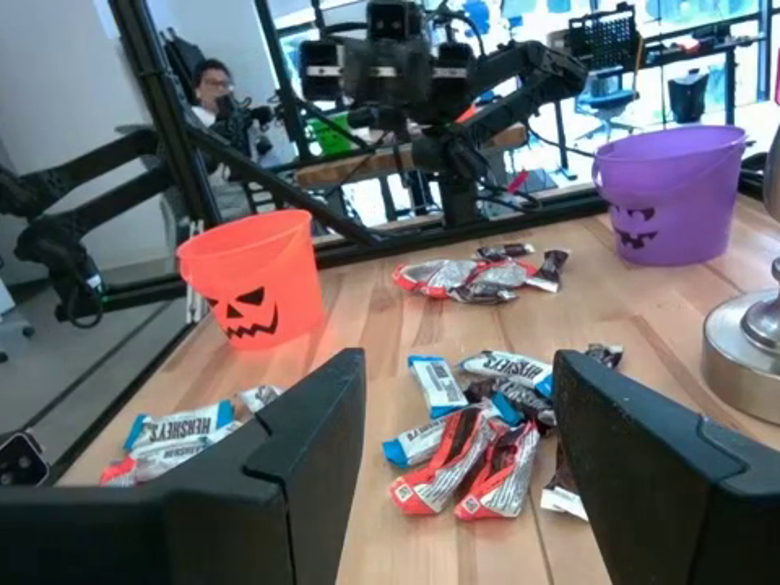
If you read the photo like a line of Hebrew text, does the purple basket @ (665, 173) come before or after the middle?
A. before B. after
A
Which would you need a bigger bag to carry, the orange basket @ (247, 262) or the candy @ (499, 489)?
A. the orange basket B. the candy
A
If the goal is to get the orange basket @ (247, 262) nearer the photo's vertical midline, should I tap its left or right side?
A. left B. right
A
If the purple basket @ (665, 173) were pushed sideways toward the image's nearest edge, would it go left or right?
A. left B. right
B
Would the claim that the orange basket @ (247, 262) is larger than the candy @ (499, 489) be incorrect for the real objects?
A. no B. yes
A
